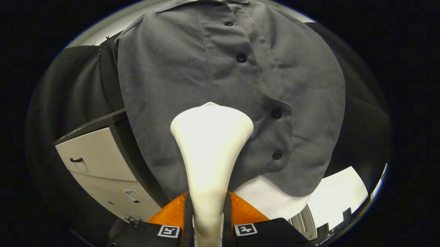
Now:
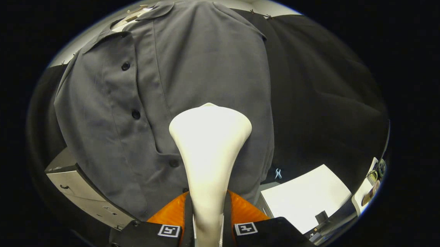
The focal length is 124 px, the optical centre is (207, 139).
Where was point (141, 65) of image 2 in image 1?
[245, 26]
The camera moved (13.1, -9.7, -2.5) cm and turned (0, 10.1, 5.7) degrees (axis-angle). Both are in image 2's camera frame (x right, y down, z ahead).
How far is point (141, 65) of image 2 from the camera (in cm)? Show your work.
In image 1: (245, 26)
Lens distortion: too large to triangulate
Estimated depth ≈ 14.4 cm
